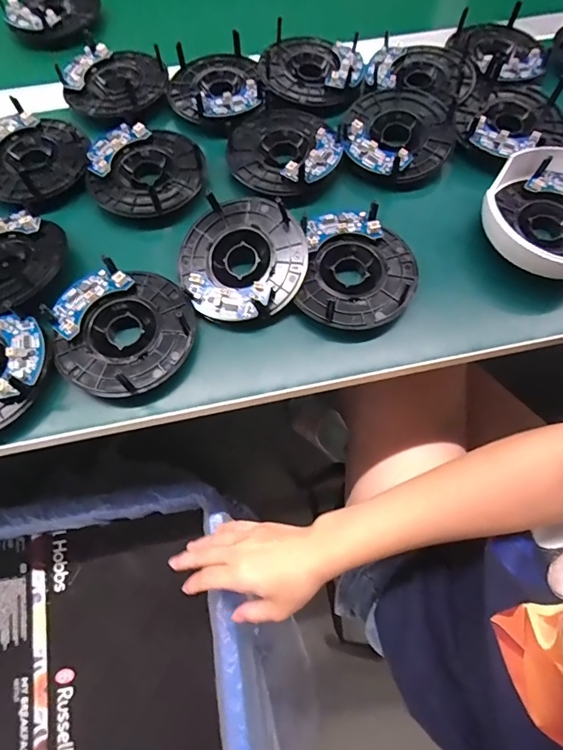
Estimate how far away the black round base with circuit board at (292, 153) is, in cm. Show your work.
Opposite edges: (226, 153), (343, 153)
Physical span ≈ 10.5 cm
Apparent span = 343 - 226 = 117 px
Focal length ≈ 440 px
Distance = focal length × physical span / apparent span = 440 × 10.5 / 117 = 39.5 cm
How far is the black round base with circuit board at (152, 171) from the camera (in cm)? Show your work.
Opposite edges: (87, 171), (205, 171)
Physical span ≈ 10.3 cm
Apparent span = 205 - 87 = 118 px
Distance = focal length × physical span / apparent span = 440 × 10.3 / 118 = 38.4 cm
